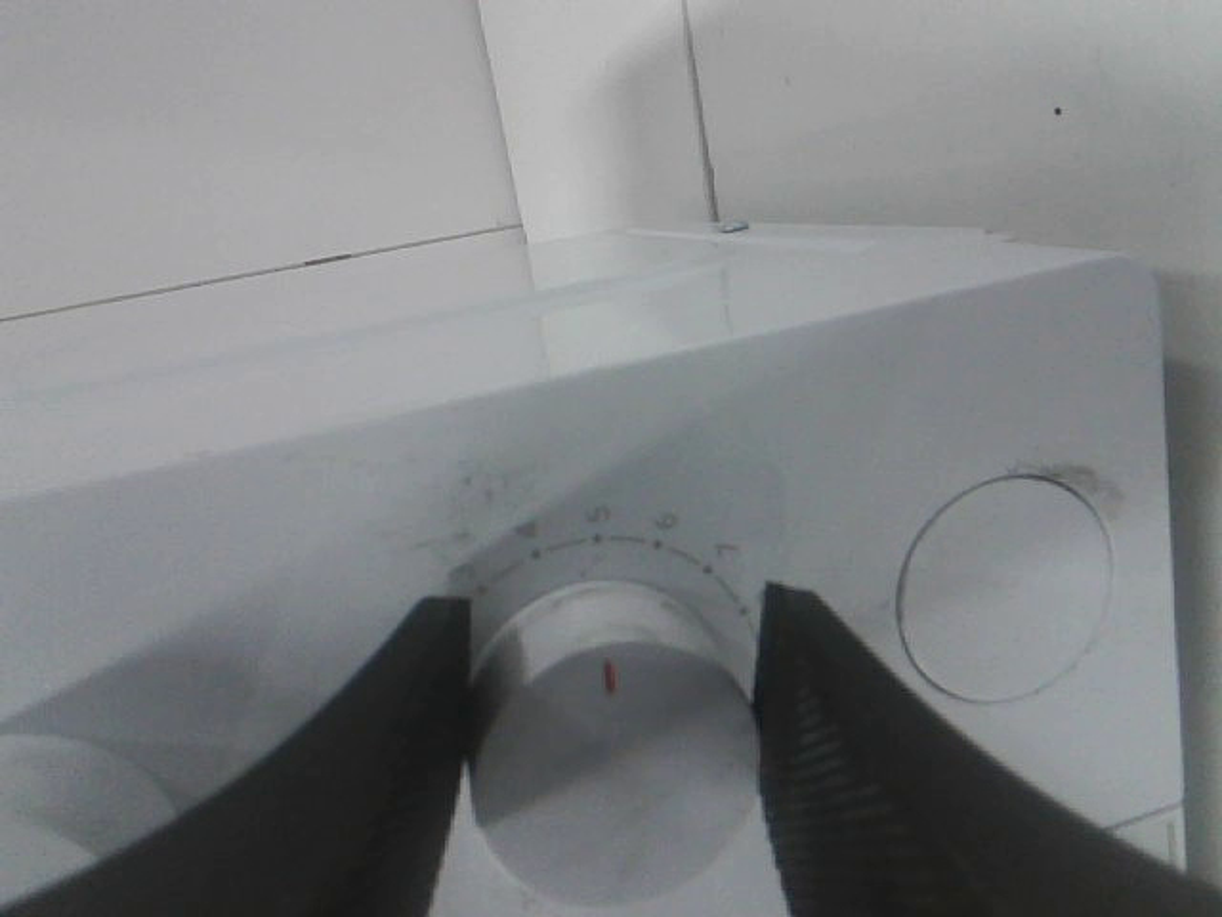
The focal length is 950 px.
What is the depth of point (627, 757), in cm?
11.3
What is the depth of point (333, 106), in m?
0.848
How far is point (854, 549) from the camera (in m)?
0.134
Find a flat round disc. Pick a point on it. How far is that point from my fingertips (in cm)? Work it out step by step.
Where the fingertips would meet: at (612, 669), depth ~ 12.0 cm
Flat round disc: at (1003, 587), depth ~ 14.0 cm
Forward = object depth - fingertip depth = 14.0 - 12.0 = 2.0 cm
Right of the fingertips ~ 5.7 cm
Down from the fingertips ~ -0.7 cm
Total distance = sqrt(forward**2 + right**2 + down**2) = sqrt(2.0**2 + 5.7**2 + (-0.7)**2) = 6.1 cm
